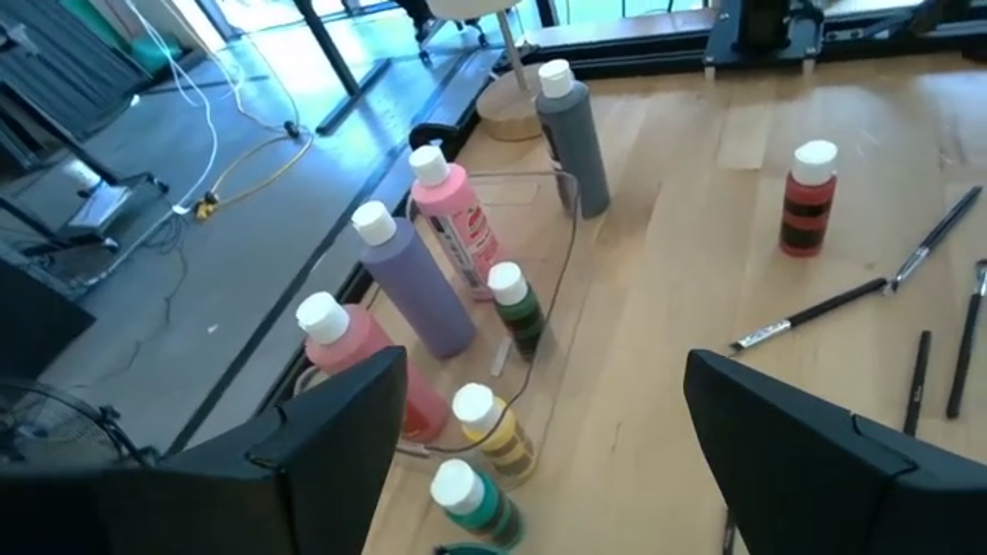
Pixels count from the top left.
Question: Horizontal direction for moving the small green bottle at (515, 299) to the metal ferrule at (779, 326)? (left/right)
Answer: right

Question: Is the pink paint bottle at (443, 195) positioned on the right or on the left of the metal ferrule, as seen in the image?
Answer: left

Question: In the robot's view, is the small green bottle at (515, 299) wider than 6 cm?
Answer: no

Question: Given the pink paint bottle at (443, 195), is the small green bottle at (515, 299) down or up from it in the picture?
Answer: down

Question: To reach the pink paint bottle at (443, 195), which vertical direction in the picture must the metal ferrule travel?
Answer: up

